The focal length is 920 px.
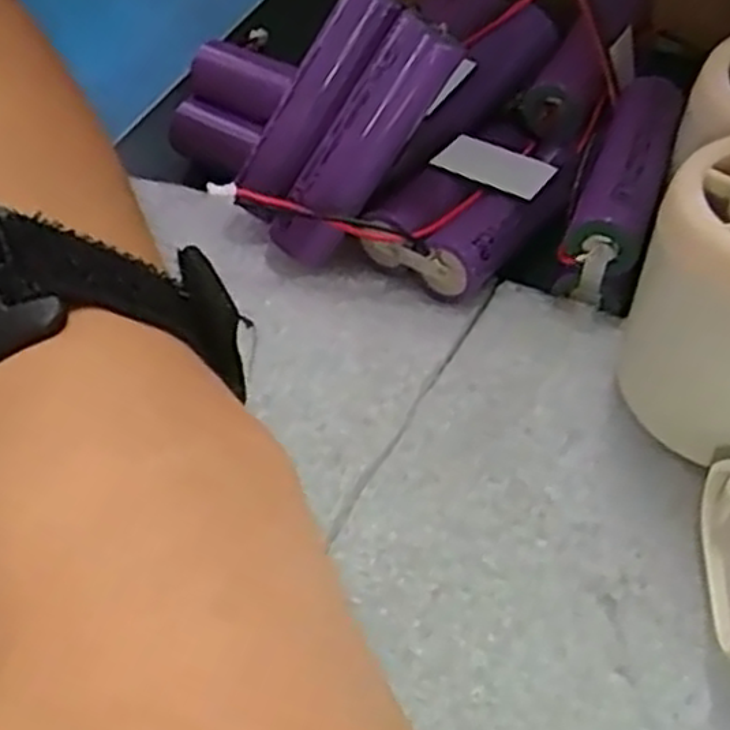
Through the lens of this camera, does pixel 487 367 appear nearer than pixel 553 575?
No

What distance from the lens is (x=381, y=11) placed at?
21.9 centimetres

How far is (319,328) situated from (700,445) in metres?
0.09

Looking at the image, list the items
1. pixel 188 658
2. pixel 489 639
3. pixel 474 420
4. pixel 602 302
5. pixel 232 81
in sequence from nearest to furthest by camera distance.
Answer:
1. pixel 188 658
2. pixel 489 639
3. pixel 474 420
4. pixel 602 302
5. pixel 232 81

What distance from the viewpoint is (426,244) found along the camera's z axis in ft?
0.74

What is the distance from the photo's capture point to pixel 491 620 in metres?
0.18

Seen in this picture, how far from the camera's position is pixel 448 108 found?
0.26 metres

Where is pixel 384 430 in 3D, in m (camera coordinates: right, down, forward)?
(0.004, 0.015, 0.209)

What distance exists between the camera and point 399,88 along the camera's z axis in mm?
213

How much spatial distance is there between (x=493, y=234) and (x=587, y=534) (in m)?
0.08

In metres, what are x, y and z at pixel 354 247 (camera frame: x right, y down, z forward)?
(-0.003, -0.031, 0.244)

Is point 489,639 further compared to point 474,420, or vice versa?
point 474,420

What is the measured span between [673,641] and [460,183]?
12.7cm

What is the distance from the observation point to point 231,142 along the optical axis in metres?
0.28

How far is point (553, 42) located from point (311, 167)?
8.7 centimetres

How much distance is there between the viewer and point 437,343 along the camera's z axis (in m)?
0.23

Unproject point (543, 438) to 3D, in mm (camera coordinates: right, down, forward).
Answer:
(40, 17, 208)

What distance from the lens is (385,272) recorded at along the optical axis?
0.24 metres

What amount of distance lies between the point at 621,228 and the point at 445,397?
0.06 metres

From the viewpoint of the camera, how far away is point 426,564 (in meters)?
0.19

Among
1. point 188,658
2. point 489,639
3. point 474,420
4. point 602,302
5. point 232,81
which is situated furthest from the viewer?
point 232,81

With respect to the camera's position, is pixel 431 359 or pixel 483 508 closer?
pixel 483 508
